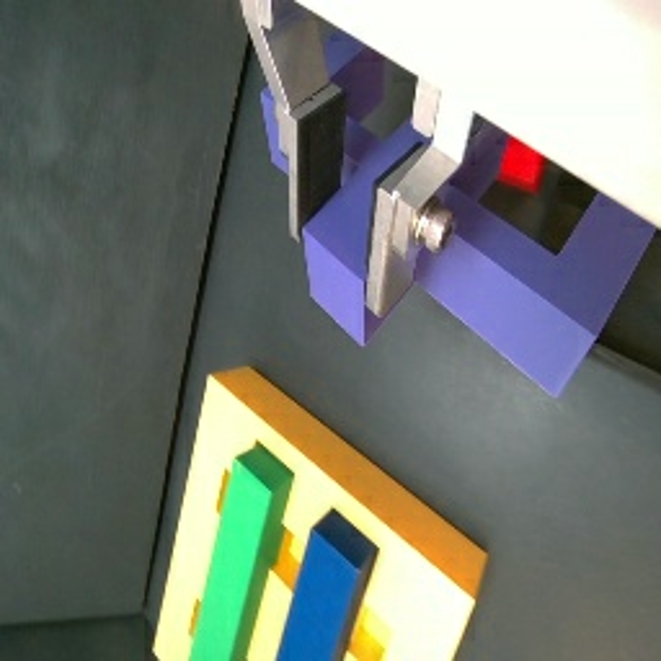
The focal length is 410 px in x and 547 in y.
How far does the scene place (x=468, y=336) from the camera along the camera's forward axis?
284mm

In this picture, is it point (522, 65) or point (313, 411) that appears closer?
point (522, 65)

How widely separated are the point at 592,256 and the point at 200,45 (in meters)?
0.335

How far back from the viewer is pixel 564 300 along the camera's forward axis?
0.446 feet

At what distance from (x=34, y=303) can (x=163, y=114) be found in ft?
0.572

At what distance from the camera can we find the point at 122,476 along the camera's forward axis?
1.413 ft

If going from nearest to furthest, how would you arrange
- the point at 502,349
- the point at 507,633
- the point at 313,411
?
the point at 502,349
the point at 507,633
the point at 313,411

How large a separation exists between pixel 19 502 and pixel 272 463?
29.6 cm

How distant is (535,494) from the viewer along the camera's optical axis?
267mm

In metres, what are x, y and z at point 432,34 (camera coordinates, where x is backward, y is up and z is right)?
(-0.074, 0.041, 0.020)

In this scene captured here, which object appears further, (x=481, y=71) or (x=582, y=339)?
(x=582, y=339)

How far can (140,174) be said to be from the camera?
36.3 cm

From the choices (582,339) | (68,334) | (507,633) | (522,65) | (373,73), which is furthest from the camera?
(68,334)

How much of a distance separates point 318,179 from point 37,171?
308 mm

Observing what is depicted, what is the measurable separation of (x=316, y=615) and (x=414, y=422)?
0.403 feet

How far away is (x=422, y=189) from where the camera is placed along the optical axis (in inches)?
4.54

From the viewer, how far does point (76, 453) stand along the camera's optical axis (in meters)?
0.410

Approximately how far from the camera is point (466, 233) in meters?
0.152

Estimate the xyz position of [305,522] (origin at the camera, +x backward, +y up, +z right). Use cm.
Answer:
(-29.6, -10.4, -1.2)

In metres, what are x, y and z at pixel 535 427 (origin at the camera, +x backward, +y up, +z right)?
(-0.265, -0.047, 0.141)

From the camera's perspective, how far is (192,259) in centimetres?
39.3

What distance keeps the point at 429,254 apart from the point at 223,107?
276 millimetres

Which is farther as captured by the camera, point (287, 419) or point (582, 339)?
point (287, 419)
